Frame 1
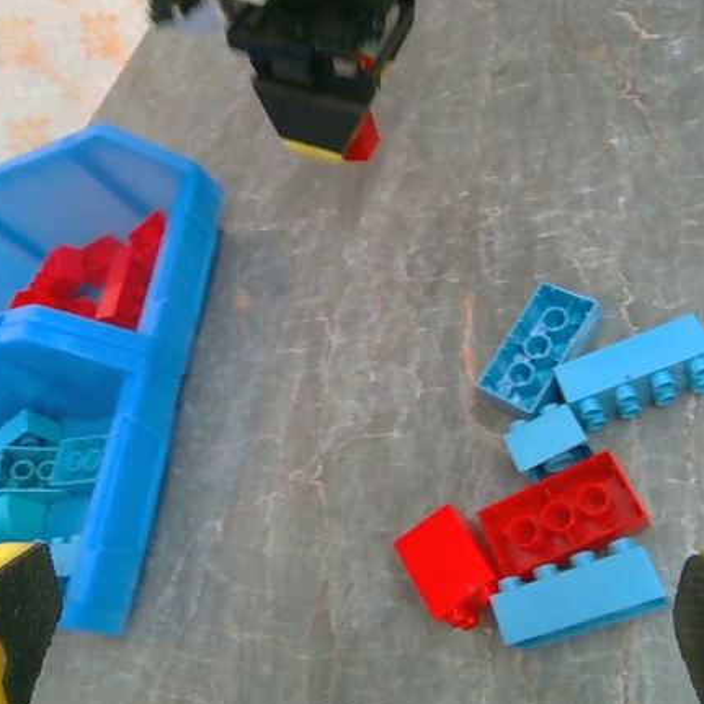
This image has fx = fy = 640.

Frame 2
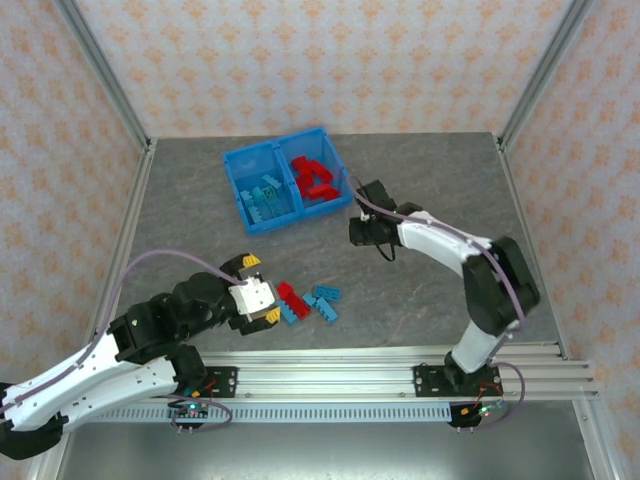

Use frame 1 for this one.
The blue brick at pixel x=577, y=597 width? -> about 2.5 centimetres
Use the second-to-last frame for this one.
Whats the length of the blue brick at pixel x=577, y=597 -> about 6.4 centimetres
